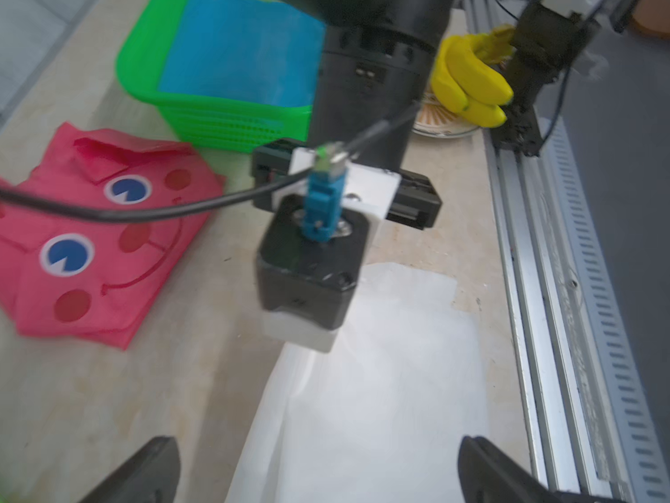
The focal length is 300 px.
The cloth at <73, 276> lies to the gripper's left.
To reach the basket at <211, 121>, the hand has to go left.
The gripper's remaining advance to be level with the cloth at <73, 276> is 0.216 meters.
To point straight at the basket, the robot's hand shifts in its camera picture up.
